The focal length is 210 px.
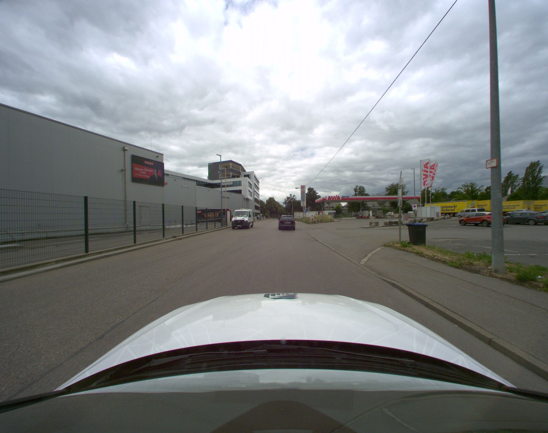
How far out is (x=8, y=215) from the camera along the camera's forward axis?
48.0 feet

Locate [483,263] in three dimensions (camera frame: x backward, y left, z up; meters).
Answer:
(-5.53, -5.54, -1.27)

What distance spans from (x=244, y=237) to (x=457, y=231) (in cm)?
1817

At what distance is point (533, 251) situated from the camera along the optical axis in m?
7.62

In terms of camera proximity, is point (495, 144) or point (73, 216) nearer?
point (495, 144)

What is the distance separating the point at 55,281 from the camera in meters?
5.00

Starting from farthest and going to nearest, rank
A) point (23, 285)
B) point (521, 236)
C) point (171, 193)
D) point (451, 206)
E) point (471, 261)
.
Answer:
point (451, 206) > point (171, 193) > point (521, 236) > point (471, 261) > point (23, 285)

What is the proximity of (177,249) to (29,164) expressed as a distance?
16681 millimetres

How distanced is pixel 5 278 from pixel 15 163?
16910mm

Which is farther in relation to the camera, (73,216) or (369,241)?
(73,216)

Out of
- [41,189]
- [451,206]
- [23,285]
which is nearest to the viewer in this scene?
[23,285]

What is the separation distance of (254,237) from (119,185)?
1693cm

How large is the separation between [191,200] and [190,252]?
133 ft

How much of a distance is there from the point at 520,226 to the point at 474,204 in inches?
1428

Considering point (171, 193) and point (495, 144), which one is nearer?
point (495, 144)

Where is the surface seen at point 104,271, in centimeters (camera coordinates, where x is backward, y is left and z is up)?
(-575, 486, -155)

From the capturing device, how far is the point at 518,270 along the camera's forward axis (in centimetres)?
423

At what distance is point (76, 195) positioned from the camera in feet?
59.7

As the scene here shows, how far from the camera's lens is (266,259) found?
284 inches

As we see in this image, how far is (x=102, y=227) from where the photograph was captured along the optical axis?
65.3 feet

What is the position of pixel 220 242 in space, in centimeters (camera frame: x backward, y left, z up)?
(-1166, 326, -155)

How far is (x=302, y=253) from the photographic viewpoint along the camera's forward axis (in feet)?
28.3

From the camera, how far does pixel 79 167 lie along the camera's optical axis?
18.4m
